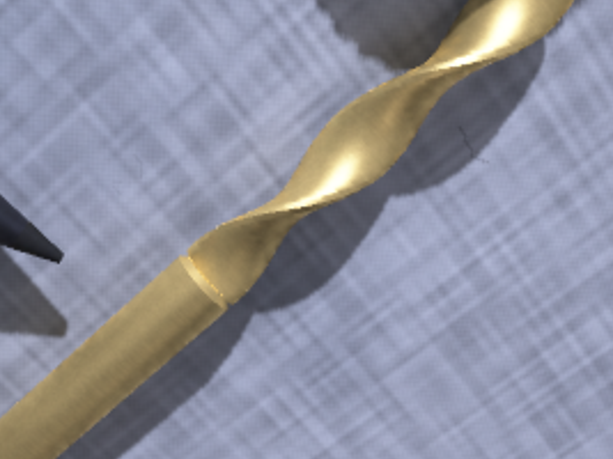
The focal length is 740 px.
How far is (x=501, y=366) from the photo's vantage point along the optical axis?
14.0cm

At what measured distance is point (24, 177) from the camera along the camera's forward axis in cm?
11.2

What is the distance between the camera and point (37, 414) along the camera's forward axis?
0.370 ft

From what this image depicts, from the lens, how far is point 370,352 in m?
0.134

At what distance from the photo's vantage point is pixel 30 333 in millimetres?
119

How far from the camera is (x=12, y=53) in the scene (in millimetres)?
107

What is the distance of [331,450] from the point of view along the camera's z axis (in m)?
0.138

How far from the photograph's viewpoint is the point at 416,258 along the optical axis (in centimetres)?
13.1
